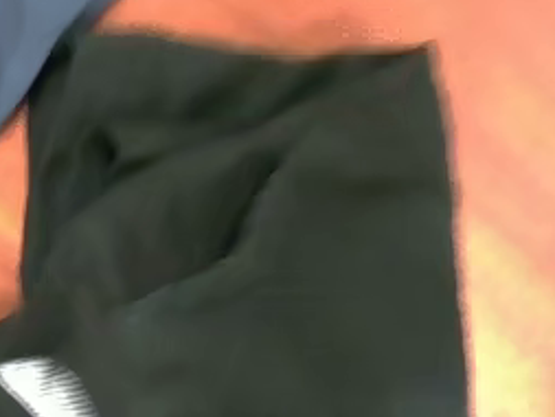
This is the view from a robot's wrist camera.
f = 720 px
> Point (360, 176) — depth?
0.36 m
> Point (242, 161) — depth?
0.31 m
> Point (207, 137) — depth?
0.31 m
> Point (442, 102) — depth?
0.41 m
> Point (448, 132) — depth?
0.41 m
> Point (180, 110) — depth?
0.31 m
